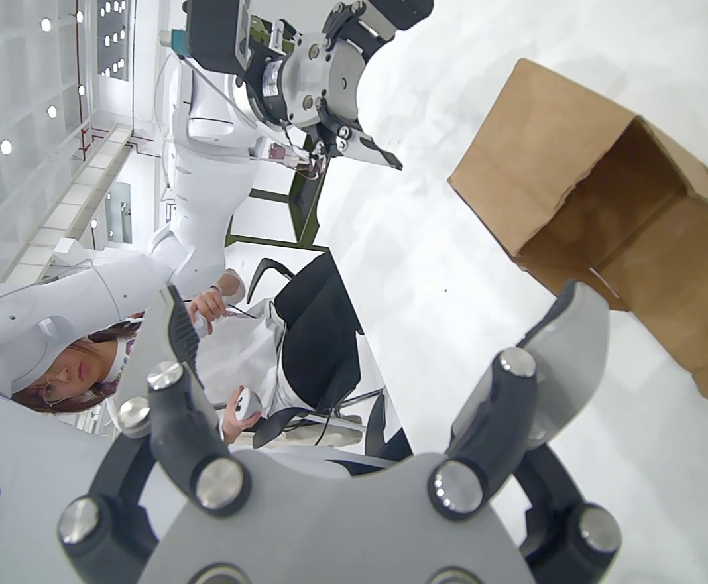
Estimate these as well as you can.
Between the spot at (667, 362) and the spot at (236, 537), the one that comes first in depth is the spot at (236, 537).
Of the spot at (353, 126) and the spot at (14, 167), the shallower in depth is the spot at (353, 126).
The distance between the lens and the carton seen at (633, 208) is 17.5 cm.
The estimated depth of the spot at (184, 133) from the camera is 31.7 cm.
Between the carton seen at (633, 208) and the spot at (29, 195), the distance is 663.5 cm.
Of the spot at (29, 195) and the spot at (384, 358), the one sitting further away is the spot at (29, 195).
